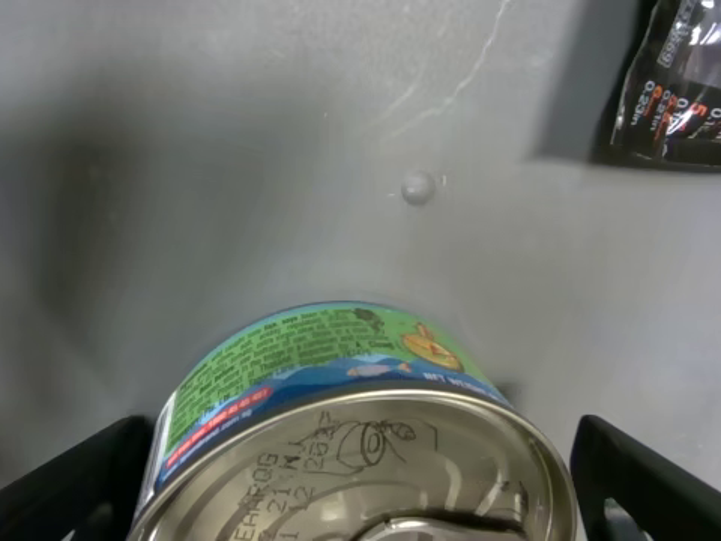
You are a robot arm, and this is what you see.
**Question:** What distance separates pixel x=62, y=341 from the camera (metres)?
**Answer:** 0.088 meters

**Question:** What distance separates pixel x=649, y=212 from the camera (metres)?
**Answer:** 0.106 meters

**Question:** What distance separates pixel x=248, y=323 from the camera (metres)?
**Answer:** 0.094 meters

